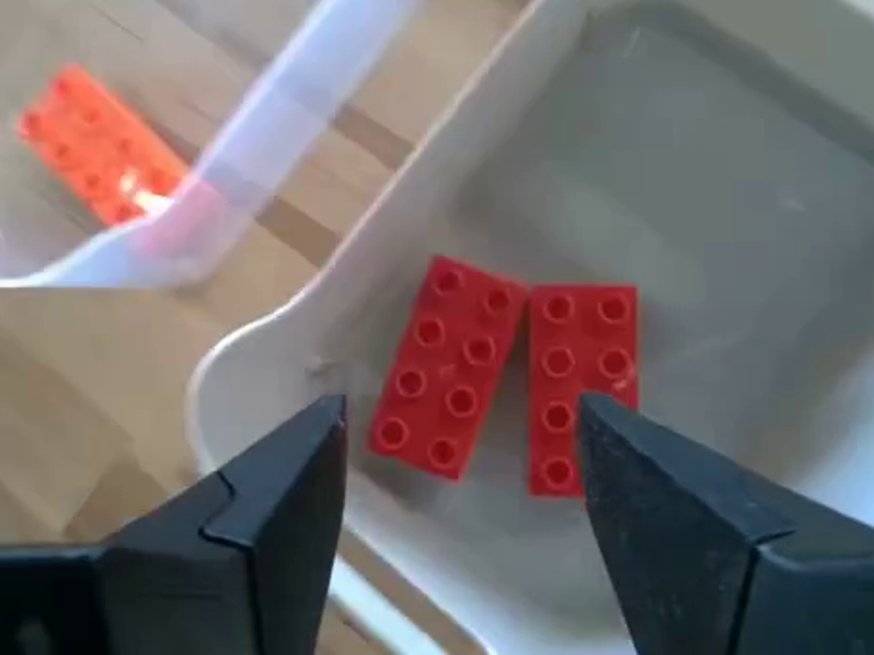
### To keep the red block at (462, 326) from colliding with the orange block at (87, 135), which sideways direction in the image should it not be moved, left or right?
left

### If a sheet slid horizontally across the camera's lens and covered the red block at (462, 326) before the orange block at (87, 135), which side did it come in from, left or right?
right

